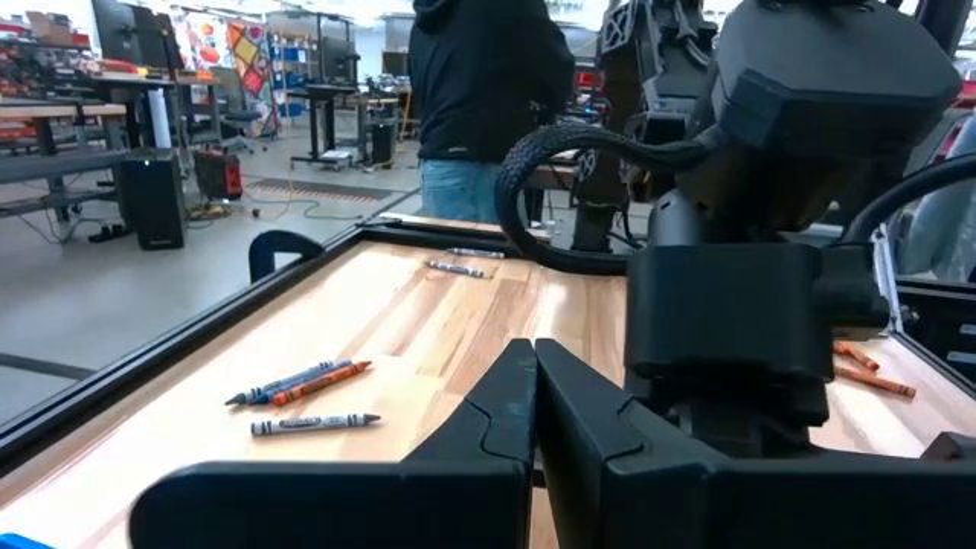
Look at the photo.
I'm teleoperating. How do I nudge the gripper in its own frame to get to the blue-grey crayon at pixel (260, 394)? 19.6 cm to the left, 16.6 cm down and 24.1 cm forward
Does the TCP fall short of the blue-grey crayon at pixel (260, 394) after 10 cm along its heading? Yes
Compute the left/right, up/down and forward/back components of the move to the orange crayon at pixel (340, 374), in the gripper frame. 14.3 cm to the left, 17.0 cm down and 27.9 cm forward
